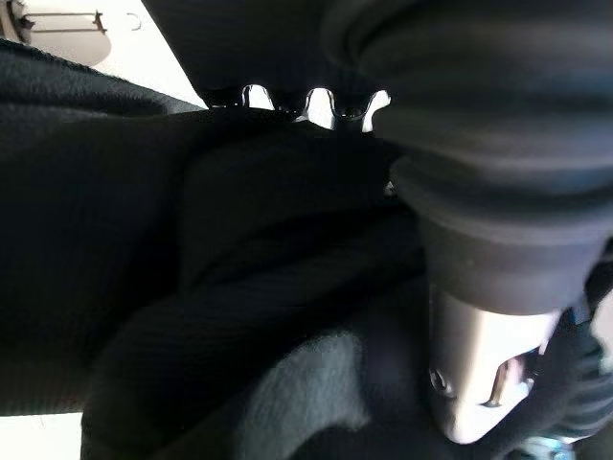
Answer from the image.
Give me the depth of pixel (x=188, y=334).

3 inches.

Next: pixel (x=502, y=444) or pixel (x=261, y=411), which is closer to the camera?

Pixel (x=261, y=411).

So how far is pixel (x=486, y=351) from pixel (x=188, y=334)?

3 inches.

